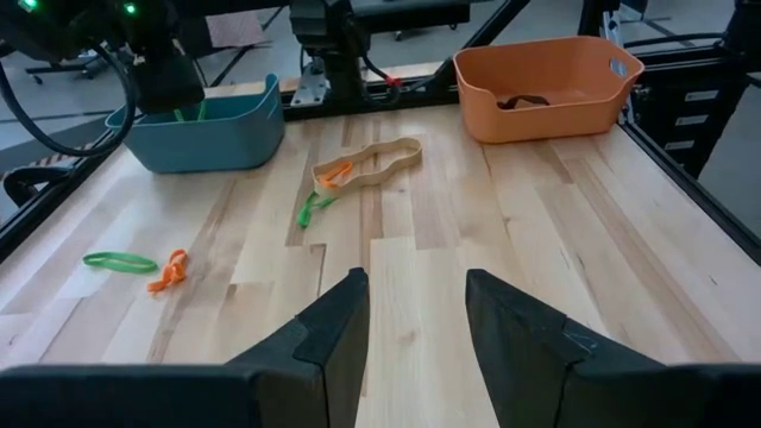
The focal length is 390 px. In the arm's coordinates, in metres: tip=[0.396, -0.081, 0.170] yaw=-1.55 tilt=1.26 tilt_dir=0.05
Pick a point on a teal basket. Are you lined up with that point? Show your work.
Teal basket: at (231, 142)
Spot straight below the gripper: below the image
Gap right in the image ≈ -0.206 m
Gap up in the image ≈ 0.347 m
Image right, in the arm's axes = (cos(yaw), sin(yaw)) = (cos(-1.55), sin(-1.55)) = (0.021, -1.000)
Image up, in the arm's axes = (-sin(yaw), cos(yaw)) = (1.000, 0.021)
Move = gap right × image right + gap up × image up = -0.206 × (0.021, -1.000) + 0.347 × (1.000, 0.021) = (0.343, 0.213) m
New position = tip + move = (0.396, -0.081) + (0.343, 0.213) = (0.739, 0.132) m
Distance to move = √(0.343² + 0.213²) = 0.404 m
Lined up (within 0.02 m)? 0.404 ≥ 0.02, so no
